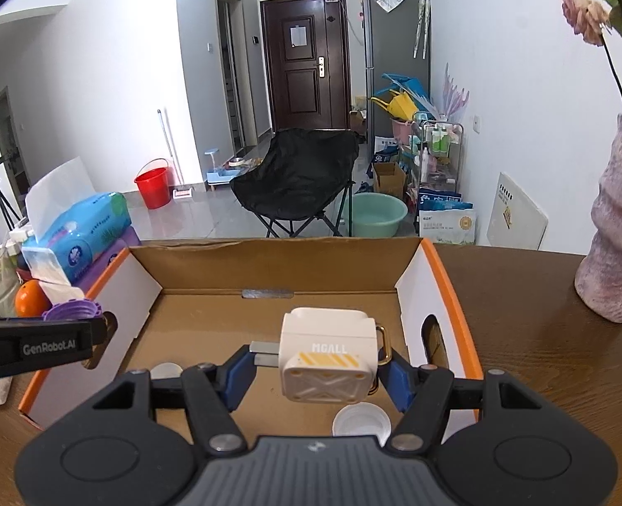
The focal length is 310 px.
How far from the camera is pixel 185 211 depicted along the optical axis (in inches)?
93.13

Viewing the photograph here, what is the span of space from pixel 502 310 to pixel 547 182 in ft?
2.551

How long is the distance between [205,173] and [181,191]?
280 millimetres

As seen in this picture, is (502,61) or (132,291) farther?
(502,61)

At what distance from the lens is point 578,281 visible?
0.289 metres

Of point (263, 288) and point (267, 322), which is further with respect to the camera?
point (263, 288)

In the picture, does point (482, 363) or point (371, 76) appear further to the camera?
point (371, 76)

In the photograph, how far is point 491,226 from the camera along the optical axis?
1.206 meters

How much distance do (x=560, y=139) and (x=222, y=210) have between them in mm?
2166

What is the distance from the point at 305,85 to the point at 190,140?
2310mm

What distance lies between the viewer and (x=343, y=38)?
11.432ft

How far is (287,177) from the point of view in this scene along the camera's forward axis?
5.077 ft

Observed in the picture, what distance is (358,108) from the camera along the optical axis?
12.646 feet

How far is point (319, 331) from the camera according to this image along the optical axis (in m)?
0.120

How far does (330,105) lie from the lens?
408.6cm

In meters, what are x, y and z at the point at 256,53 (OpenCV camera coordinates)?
(-0.745, -2.735, 3.541)

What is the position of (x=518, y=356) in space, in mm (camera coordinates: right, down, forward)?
(198, 94, 234)
